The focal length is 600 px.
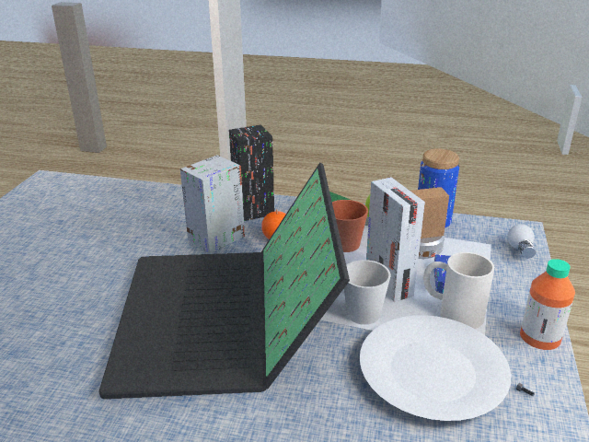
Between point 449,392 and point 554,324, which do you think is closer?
point 449,392

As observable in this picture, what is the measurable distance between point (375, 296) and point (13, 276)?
64.4 cm

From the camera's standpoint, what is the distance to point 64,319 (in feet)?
3.197

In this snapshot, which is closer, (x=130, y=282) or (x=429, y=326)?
(x=429, y=326)

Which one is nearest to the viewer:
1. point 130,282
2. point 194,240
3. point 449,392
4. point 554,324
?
point 449,392

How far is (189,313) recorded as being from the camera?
966 mm

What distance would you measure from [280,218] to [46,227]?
0.483 m

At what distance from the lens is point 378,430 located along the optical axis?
2.557 feet

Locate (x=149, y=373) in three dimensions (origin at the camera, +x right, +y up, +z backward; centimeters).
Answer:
(-20.5, -21.5, -85.3)

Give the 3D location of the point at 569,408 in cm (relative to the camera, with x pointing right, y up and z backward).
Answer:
(36.8, -25.1, -80.9)

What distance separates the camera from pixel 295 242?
0.966 m

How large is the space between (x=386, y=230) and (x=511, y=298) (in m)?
0.246

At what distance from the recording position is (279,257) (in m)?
1.010

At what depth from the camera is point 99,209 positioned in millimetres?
1290

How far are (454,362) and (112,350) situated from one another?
50.2 centimetres

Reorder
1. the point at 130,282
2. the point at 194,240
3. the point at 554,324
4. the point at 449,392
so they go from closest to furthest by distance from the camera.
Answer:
the point at 449,392
the point at 554,324
the point at 130,282
the point at 194,240

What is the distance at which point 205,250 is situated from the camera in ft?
3.750

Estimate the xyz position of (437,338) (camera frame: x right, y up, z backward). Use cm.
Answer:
(21.8, -17.9, -92.0)

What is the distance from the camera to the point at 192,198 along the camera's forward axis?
1108 millimetres

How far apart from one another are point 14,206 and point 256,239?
1.796 feet

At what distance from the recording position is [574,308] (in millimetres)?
2384

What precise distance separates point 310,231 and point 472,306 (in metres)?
0.272

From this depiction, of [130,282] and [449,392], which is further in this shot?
[130,282]
